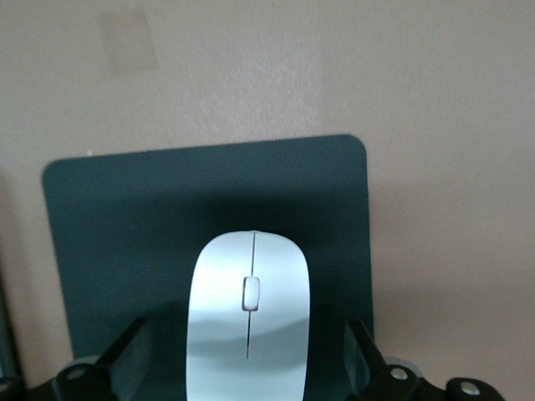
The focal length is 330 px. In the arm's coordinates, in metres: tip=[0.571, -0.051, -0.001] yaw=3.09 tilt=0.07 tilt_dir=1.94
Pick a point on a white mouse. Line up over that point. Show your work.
White mouse: pixel (248, 327)
Spot straight below the gripper: (249, 326)
Gap right in the picture ≈ 0.001 m
Gap up in the picture ≈ 0.009 m
Picture right, in the arm's axes = (cos(yaw), sin(yaw)) = (cos(3.09), sin(3.09)) = (-0.999, 0.052)
Picture up, in the arm's axes = (-sin(yaw), cos(yaw)) = (-0.052, -0.999)
Move = gap right × picture right + gap up × picture up = 0.001 × (-0.999, 0.052) + 0.009 × (-0.052, -0.999) = (-0.001, -0.009) m
New position = tip + move = (0.571, -0.051) + (-0.001, -0.009) = (0.570, -0.060) m
Length of the move = √((-0.001)² + (-0.009)²) = 0.009 m
Lined up before the move (within 0.02 m)? 0.009 < 0.02, so yes
